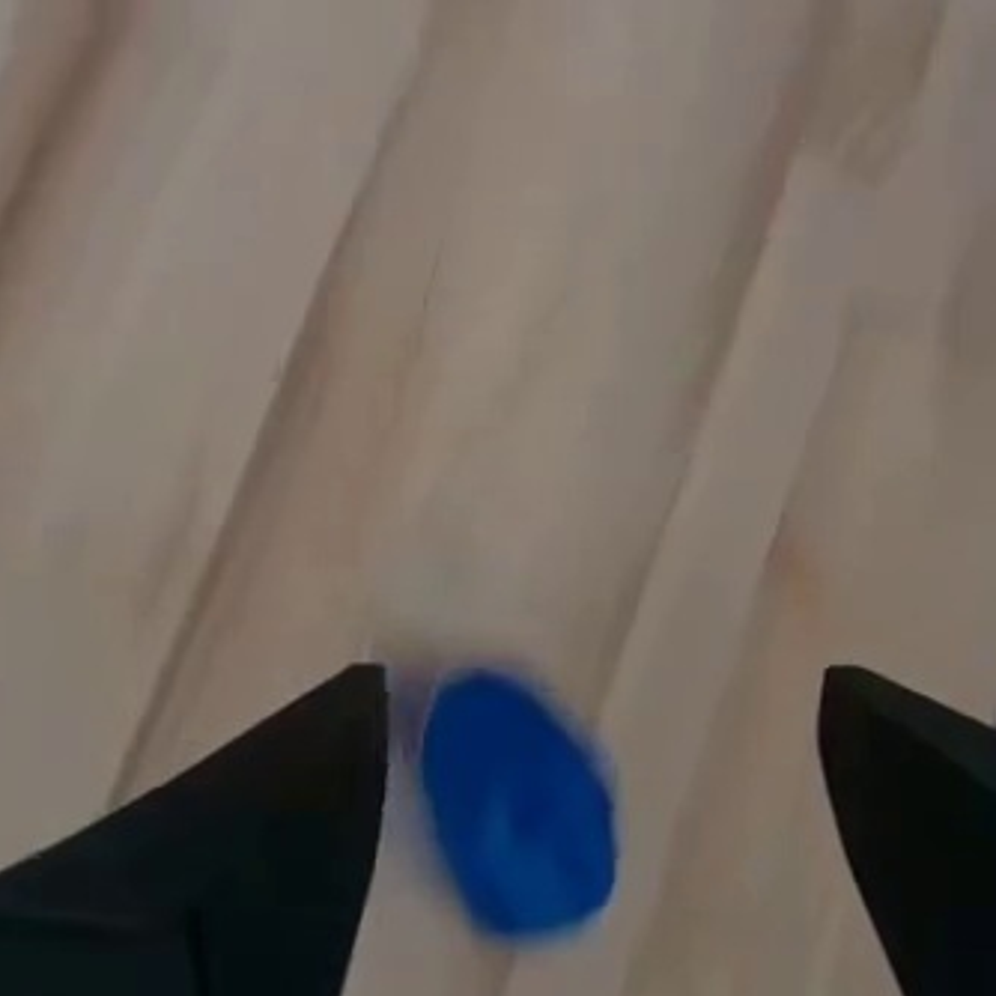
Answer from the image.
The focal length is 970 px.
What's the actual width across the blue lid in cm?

Around 4.0 cm.

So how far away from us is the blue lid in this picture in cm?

Around 21.0 cm.

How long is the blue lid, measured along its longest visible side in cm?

Around 6.2 cm.

